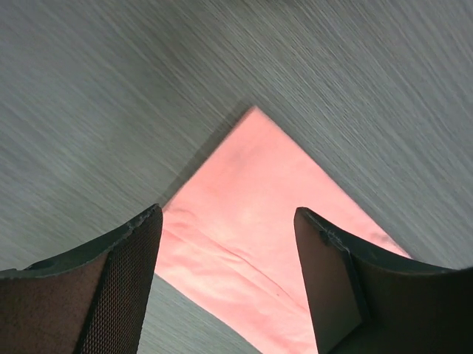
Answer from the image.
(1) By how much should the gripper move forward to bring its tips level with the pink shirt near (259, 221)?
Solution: 67 millimetres
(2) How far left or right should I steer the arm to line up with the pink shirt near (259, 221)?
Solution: 25 millimetres to the right
